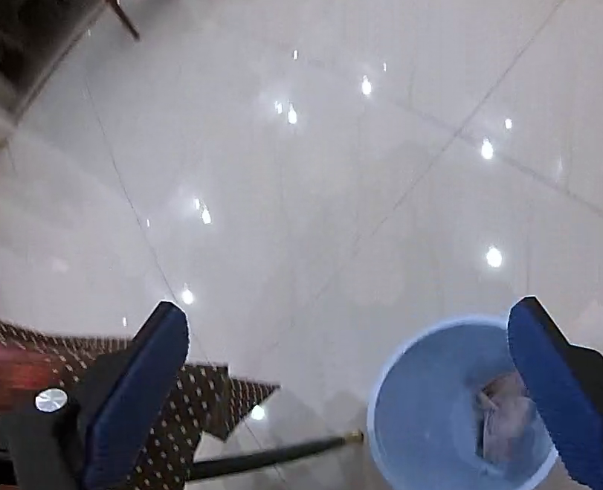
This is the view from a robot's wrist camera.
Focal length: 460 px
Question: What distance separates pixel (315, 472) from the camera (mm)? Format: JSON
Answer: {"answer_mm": 856}

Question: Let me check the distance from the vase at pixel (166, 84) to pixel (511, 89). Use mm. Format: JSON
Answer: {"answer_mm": null}

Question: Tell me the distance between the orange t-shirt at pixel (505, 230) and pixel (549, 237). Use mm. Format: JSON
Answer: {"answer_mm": null}

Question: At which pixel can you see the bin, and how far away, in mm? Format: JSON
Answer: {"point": [442, 468], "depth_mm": 628}

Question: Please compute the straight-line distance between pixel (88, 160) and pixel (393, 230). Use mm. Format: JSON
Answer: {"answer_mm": 1773}

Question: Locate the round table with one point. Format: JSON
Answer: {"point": null}

